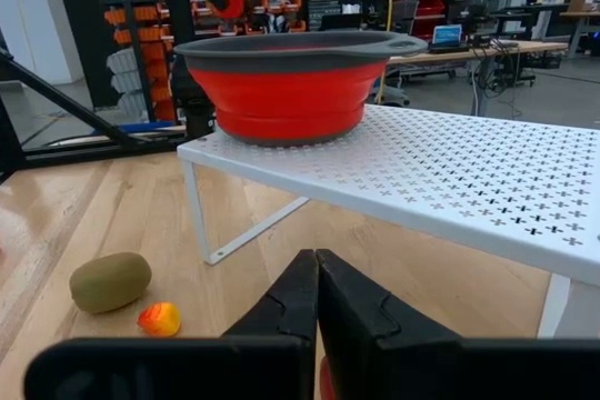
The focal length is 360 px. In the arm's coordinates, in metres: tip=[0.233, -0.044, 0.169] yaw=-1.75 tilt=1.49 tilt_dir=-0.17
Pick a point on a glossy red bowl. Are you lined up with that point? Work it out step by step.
Glossy red bowl: at (285, 82)
Spot straight below the gripper: below the image
Offset right in the image ≈ -0.005 m
Offset up in the image ≈ 0.169 m
Image right, in the arm's axes = (cos(yaw), sin(yaw)) = (cos(-1.75), sin(-1.75)) = (-0.178, -0.984)
Image up, in the arm's axes = (-sin(yaw), cos(yaw)) = (0.984, -0.178)
Move = offset right × image right + offset up × image up = -0.005 × (-0.178, -0.984) + 0.169 × (0.984, -0.178) = (0.167, -0.025) m
New position = tip + move = (0.233, -0.044) + (0.167, -0.025) = (0.400, -0.069) m
Distance to move = √(0.167² + (-0.025)²) = 0.169 m
Lined up (within 0.02 m)? 0.169 ≥ 0.02, so no
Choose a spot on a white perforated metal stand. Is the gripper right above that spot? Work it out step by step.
White perforated metal stand: at (510, 187)
Spot straight below the gripper: below the image
Offset right in the image ≈ 0.130 m
Offset up in the image ≈ 0.113 m
Image right, in the arm's axes = (cos(yaw), sin(yaw)) = (cos(-1.75), sin(-1.75)) = (-0.178, -0.984)
Image up, in the arm's axes = (-sin(yaw), cos(yaw)) = (0.984, -0.178)
Move = offset right × image right + offset up × image up = 0.130 × (-0.178, -0.984) + 0.113 × (0.984, -0.178) = (0.088, -0.148) m
New position = tip + move = (0.233, -0.044) + (0.088, -0.148) = (0.321, -0.192) m
Distance to move = √(0.088² + (-0.148)²) = 0.172 m
Lined up (within 0.02 m)? 0.172 ≥ 0.02, so no
